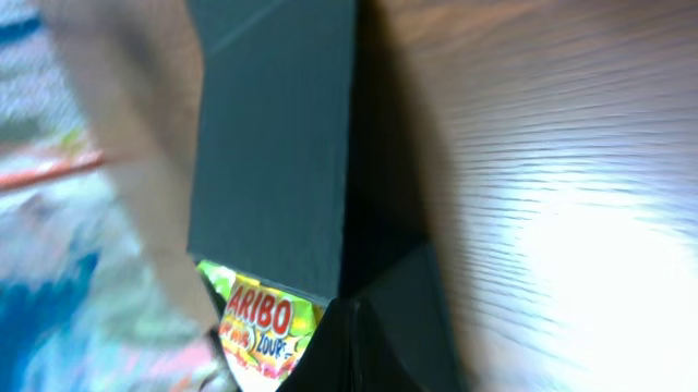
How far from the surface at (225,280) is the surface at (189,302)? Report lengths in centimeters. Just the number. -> 52.3
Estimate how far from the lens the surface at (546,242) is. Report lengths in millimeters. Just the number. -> 169
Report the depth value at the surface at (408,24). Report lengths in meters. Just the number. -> 0.176
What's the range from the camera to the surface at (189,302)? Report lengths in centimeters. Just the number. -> 75.2
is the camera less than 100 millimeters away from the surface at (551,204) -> No
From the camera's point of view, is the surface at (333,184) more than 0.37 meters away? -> No
